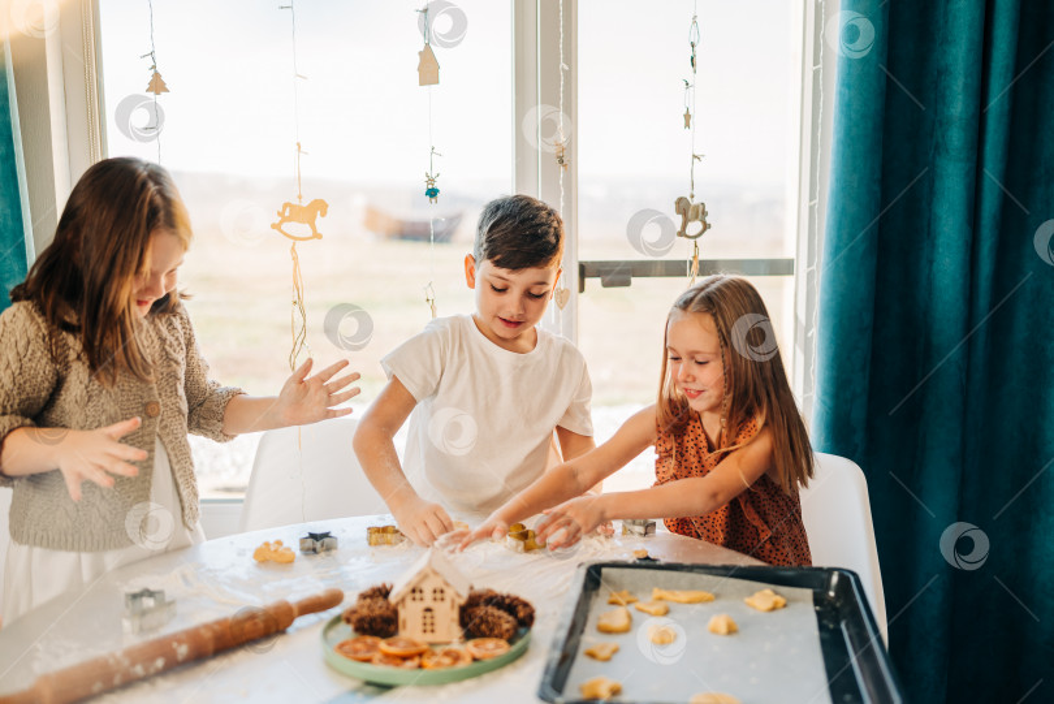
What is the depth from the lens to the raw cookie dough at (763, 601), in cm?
102.6
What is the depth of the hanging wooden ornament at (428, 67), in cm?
193.2
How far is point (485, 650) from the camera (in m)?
0.944
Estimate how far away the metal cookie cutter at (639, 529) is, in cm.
144.0
